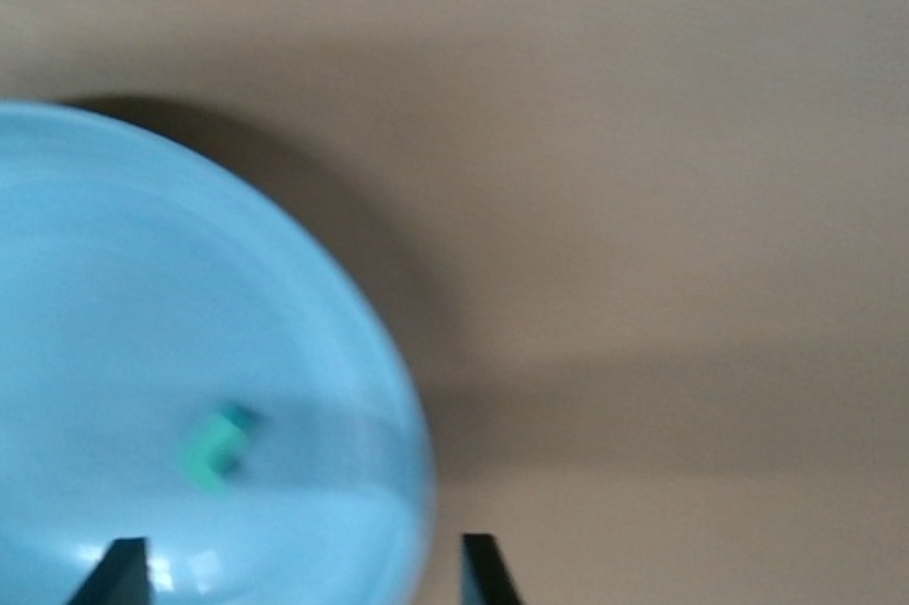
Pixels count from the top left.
What two moves in the plane perpendicular to the gripper's axis would put the TCP in line with the blue plate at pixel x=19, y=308?
=> left by 84 millimeters / up by 54 millimeters
The blue plate: still ahead of the fingertips after they advance 19 millimeters in the direction they face?
=> yes
